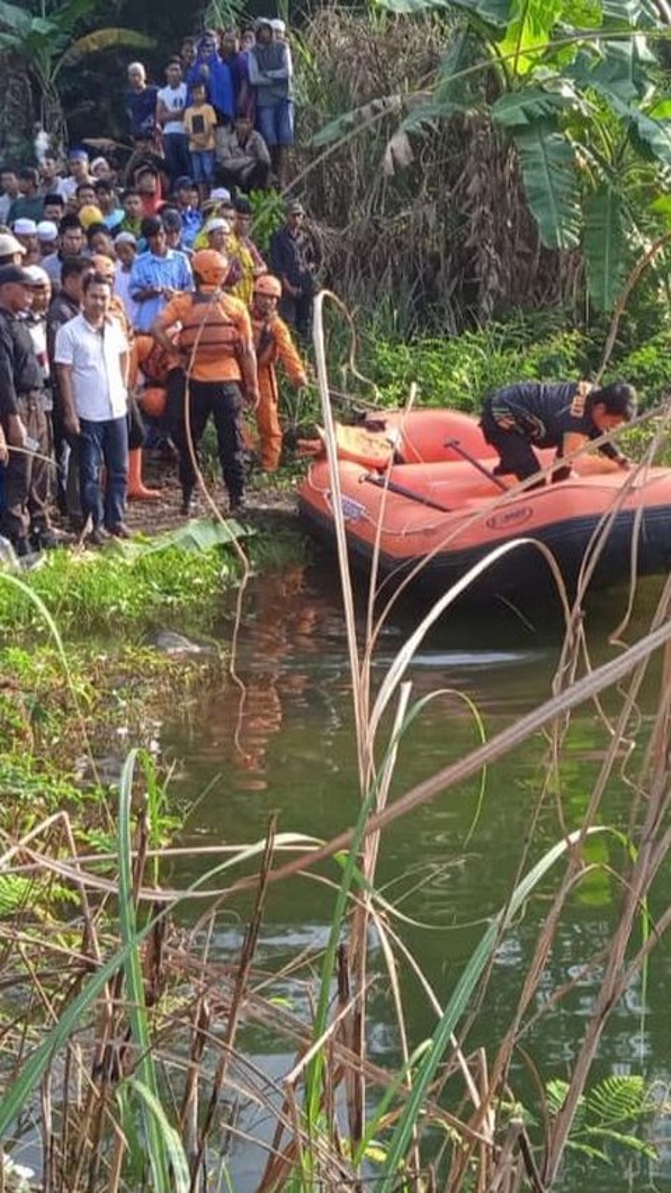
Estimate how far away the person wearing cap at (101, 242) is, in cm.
1173.4
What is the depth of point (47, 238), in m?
12.480
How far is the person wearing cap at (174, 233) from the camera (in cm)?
1223.4
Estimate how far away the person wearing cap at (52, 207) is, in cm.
1359.4
